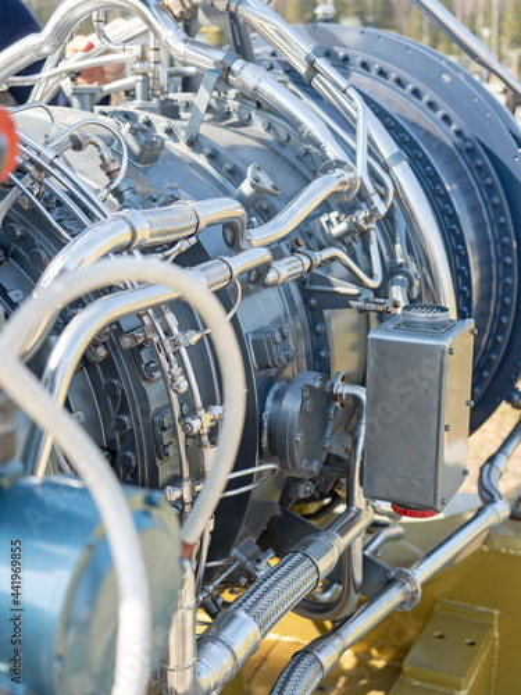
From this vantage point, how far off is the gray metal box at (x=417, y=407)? About 1.9 m.
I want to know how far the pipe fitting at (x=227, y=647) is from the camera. About 1.7 m.
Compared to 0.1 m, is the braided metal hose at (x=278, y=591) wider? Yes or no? No.
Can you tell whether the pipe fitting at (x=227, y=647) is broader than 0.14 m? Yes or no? No.
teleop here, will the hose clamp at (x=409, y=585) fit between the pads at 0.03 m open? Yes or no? No.
